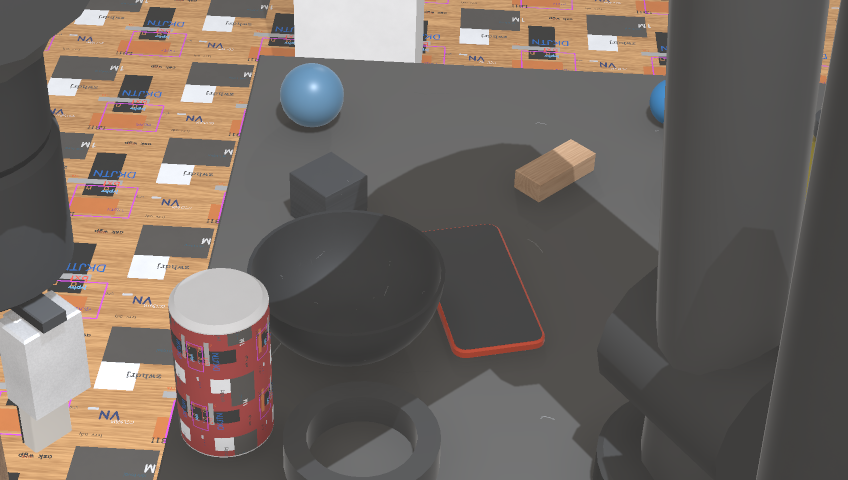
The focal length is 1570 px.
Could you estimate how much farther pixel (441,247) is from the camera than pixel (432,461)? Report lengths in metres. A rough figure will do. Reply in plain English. Estimated 0.2 metres.
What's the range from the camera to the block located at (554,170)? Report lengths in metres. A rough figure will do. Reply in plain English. The depth is 1.3 metres.
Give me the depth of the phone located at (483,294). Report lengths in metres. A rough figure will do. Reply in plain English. 1.2 metres, roughly.
